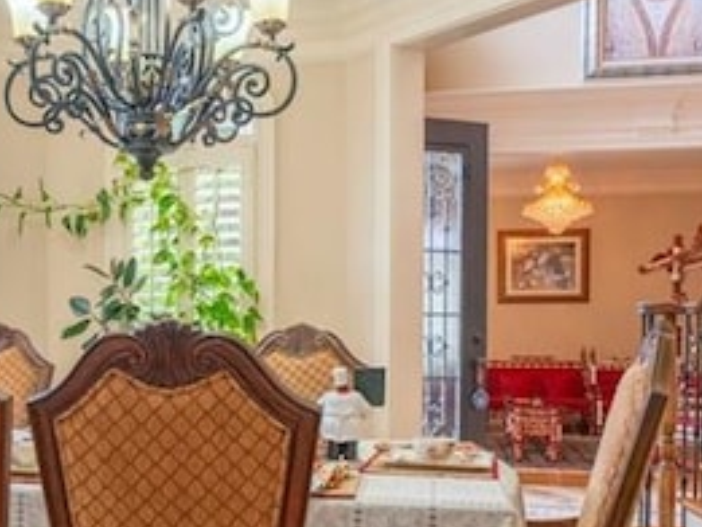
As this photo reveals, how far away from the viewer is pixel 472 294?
6199 mm

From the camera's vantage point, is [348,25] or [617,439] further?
[348,25]

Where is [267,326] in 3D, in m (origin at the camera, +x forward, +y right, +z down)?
(4.94, -0.43, 0.32)

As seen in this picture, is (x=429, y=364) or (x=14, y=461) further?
(x=429, y=364)

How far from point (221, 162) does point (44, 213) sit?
980 millimetres

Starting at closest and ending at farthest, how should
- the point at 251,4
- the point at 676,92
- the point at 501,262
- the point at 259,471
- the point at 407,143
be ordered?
the point at 259,471 < the point at 251,4 < the point at 407,143 < the point at 676,92 < the point at 501,262

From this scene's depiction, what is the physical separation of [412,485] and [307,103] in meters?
3.05

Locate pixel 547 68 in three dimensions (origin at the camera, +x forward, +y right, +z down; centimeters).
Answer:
(742, 135, -136)

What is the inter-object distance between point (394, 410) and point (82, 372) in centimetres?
317

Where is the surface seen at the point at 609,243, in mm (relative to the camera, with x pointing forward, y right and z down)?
(10767, 2606, -176)

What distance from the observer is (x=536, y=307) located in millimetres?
10720

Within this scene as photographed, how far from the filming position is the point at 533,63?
292 inches

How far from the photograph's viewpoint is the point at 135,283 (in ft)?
15.8

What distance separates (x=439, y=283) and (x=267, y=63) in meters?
1.90

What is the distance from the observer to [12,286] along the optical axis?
4940 mm

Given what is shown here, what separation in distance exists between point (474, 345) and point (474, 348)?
0.7 inches

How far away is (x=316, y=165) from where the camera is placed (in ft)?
16.5

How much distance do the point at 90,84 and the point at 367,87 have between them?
229 cm

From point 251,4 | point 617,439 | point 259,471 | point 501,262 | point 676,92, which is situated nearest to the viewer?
point 259,471

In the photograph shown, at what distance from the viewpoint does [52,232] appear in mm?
5046

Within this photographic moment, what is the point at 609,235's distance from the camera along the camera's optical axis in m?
10.8

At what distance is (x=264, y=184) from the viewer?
16.4 ft

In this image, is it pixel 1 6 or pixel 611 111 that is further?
pixel 611 111
